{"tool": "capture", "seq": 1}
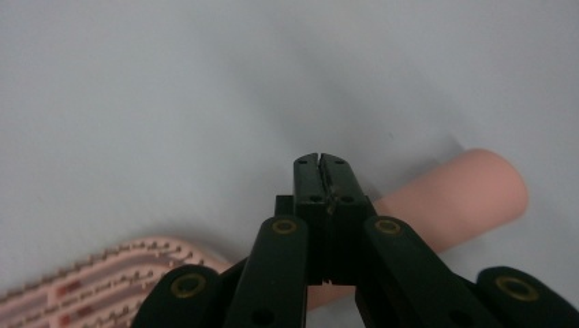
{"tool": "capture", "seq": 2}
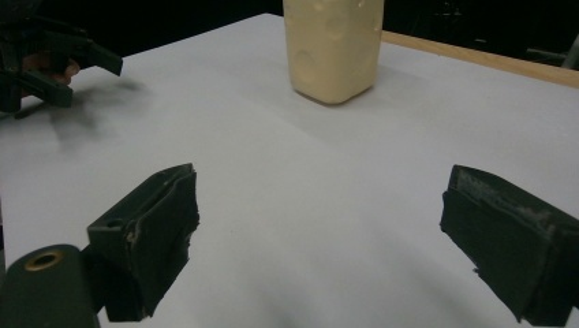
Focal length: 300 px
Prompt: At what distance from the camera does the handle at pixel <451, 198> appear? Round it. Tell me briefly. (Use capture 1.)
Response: Looks like 11 cm.

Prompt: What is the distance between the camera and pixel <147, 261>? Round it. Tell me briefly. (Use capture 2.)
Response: 7 cm, roughly.

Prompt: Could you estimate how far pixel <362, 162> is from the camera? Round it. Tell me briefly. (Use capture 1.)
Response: Depth: 13 cm.

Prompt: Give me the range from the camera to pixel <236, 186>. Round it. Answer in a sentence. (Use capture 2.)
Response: The camera is 24 cm from pixel <236, 186>.

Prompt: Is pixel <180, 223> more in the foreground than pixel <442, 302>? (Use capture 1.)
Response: no

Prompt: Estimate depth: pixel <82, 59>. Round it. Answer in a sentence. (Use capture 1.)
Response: Pixel <82, 59> sits about 13 cm away.

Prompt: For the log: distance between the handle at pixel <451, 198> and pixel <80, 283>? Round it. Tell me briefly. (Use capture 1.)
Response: Just about 14 cm.

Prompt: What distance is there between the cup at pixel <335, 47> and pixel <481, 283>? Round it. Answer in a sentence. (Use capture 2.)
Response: That's roughly 22 cm.

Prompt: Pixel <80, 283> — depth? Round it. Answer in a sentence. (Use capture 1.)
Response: The camera is 11 cm from pixel <80, 283>.

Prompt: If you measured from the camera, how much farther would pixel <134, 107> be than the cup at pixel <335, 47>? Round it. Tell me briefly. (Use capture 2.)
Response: Close to 9 cm.

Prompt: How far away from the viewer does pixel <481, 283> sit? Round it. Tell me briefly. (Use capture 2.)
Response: 16 cm from the camera.

